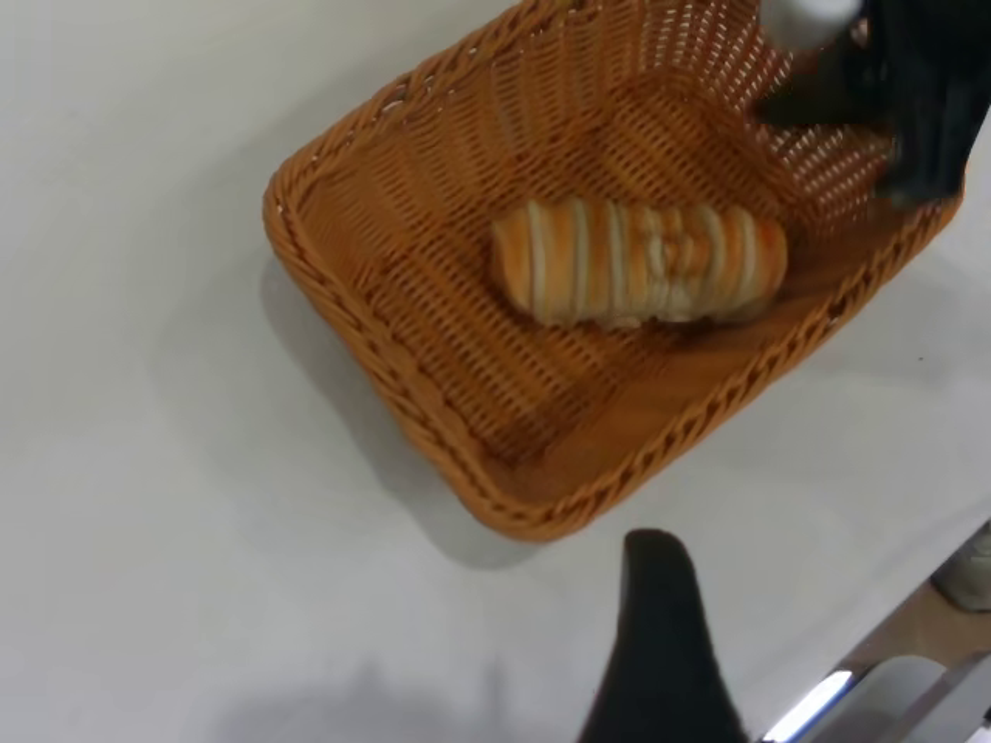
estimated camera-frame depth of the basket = 52.1 cm
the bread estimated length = 14.5 cm
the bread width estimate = 5.8 cm
